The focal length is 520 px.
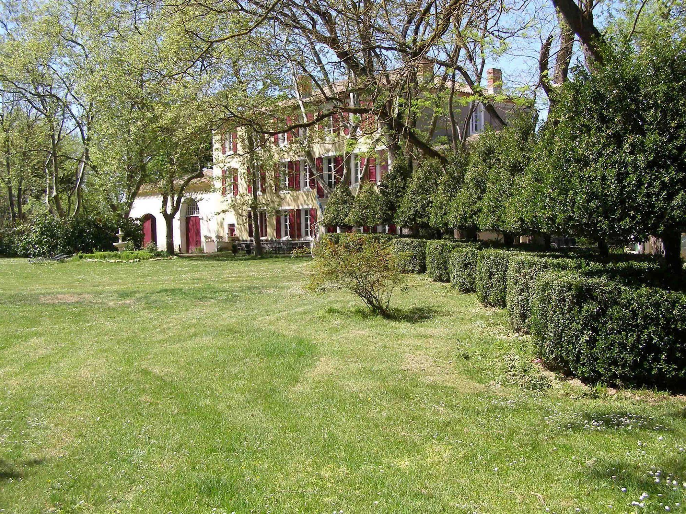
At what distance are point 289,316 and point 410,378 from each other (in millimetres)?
4616

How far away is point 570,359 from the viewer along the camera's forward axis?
19.5ft

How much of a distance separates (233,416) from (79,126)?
32.6m

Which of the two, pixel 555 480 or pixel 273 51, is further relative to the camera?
pixel 273 51

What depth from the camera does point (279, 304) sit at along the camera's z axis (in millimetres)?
12312

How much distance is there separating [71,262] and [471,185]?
23.5 m

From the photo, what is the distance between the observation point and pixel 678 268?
21.0 feet

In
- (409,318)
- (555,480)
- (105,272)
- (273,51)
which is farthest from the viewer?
(105,272)

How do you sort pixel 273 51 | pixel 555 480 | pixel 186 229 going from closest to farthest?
pixel 555 480 < pixel 273 51 < pixel 186 229

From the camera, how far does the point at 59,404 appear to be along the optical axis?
6184mm

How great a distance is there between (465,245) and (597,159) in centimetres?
743

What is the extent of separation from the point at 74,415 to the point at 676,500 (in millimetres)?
5742

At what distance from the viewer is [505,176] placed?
10781 mm

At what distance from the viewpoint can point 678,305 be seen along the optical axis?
522 cm

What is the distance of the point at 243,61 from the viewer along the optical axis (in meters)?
19.0

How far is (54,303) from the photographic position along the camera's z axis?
1330 cm

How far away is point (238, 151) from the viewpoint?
106 ft

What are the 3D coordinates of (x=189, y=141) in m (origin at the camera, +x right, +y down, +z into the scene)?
(-5.10, -3.84, 17.23)

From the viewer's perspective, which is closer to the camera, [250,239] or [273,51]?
[273,51]

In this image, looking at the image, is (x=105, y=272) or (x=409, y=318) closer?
(x=409, y=318)

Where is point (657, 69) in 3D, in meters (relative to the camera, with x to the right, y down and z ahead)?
(3.69, -2.20, 6.07)

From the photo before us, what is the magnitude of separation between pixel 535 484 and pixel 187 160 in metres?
28.1

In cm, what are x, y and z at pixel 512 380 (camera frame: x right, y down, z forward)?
(207, 150, 632)
